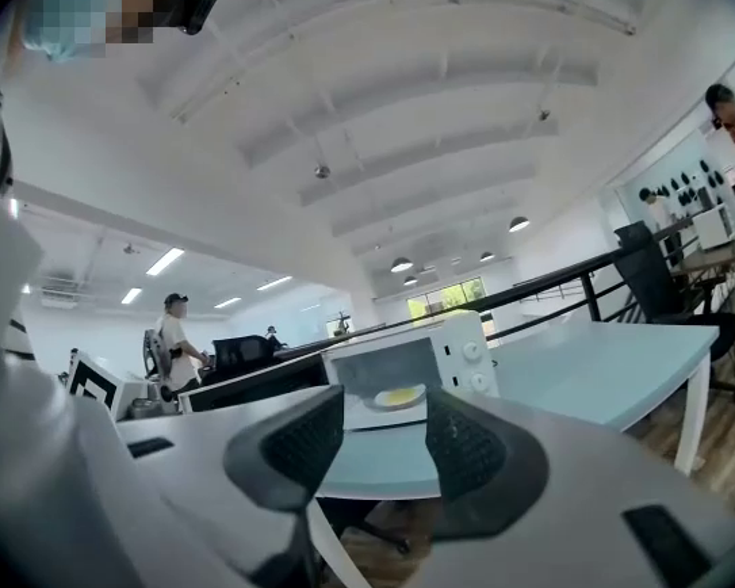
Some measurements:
> From the surface at <421, 138>, how far is the surface at <295, 203>?
Options: 4.07 meters | 6.48 meters | 2.55 meters
2.55 meters
> What's the camera depth reading for the surface at <290, 171>?
Options: 8.46 meters | 4.91 meters | 2.85 meters | 14.58 meters
2.85 meters
> Out of the surface at <295, 203> and the surface at <431, 226>, which is closer in?
Options: the surface at <295, 203> | the surface at <431, 226>
the surface at <295, 203>
> How much further from the camera does the surface at <506, 113> appear to be than the surface at <356, 366>?
Options: 0.27 meters | 0.84 meters | 1.48 meters | 0.48 meters
1.48 meters
> Compute the depth of the surface at <421, 138> in camera coordinates.
Options: 1.42 meters | 2.79 meters
2.79 meters
